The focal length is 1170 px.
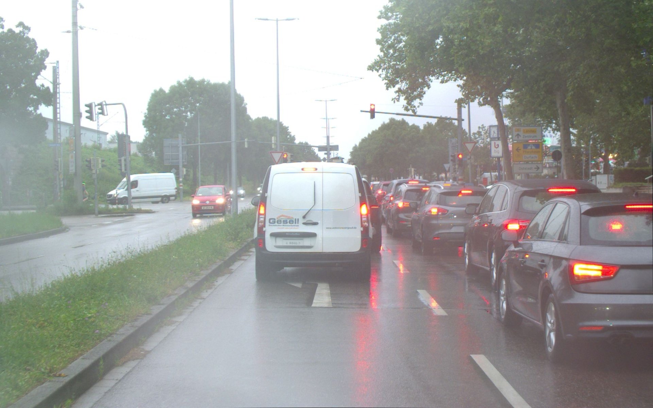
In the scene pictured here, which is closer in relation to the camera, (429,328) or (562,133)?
(429,328)

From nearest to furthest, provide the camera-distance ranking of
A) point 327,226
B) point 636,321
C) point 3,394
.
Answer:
point 3,394
point 636,321
point 327,226

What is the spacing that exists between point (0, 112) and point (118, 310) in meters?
33.5

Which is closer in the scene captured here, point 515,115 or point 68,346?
point 68,346

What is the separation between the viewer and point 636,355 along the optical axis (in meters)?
9.22

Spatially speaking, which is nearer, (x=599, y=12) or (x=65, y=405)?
(x=65, y=405)

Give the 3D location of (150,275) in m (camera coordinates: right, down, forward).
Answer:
(-2.21, 0.95, 14.81)

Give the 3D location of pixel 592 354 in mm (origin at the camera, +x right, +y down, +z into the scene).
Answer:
(2106, 1204, 9165)

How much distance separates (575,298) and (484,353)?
1.32 meters

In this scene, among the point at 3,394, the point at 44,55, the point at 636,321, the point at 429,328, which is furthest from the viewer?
the point at 44,55

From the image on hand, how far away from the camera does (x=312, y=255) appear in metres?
17.0

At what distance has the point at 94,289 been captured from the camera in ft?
42.8

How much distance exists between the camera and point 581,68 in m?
40.7

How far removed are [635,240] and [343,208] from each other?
8035 millimetres

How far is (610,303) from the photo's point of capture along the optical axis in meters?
9.28

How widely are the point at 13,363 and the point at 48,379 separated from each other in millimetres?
513

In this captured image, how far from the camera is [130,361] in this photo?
9.65 metres

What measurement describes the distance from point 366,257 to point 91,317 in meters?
7.34

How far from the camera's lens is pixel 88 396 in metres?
8.04

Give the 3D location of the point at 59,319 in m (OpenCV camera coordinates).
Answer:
(-2.44, 1.10, 10.73)

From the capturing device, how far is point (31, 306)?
1202cm

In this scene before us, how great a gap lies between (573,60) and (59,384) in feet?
114

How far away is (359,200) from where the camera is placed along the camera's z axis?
1704 cm
